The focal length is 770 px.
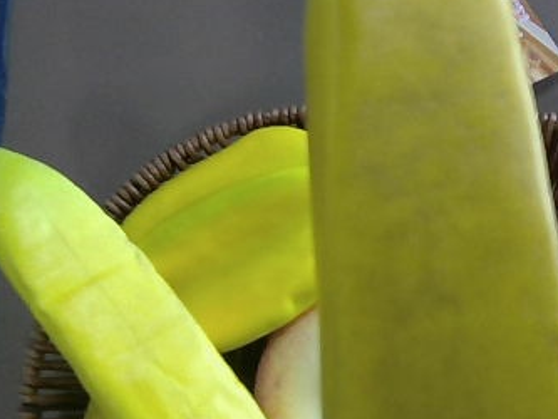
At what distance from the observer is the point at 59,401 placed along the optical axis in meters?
0.303

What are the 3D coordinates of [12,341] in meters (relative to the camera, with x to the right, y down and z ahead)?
(-0.114, 0.056, 0.353)

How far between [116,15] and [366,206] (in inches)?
11.72

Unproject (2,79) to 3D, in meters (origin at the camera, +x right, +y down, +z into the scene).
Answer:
(-0.125, -0.059, 0.366)

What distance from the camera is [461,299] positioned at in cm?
8.2

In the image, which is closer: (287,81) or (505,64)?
(505,64)

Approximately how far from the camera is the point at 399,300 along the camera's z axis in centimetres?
8.4

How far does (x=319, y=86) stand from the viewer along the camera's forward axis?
9.3 centimetres

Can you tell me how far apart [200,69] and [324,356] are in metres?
0.273

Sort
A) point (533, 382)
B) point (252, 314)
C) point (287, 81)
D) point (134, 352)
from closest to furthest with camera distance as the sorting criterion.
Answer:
1. point (533, 382)
2. point (134, 352)
3. point (252, 314)
4. point (287, 81)

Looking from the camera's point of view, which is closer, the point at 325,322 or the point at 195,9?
the point at 325,322

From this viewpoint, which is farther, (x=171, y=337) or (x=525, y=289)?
(x=171, y=337)

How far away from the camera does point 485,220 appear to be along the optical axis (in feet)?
0.274

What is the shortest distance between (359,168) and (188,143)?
217 millimetres

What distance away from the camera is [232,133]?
0.971 feet

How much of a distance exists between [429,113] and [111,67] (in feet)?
0.953

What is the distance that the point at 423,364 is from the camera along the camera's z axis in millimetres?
82

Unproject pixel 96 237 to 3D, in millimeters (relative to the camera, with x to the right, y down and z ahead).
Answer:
(-53, 8, 237)

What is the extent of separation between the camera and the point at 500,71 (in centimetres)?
8.8

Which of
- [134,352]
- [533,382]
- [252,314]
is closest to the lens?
[533,382]

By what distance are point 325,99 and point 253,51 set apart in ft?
0.852

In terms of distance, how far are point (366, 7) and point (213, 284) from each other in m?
0.175

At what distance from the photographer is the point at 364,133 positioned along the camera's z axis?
8.8 centimetres
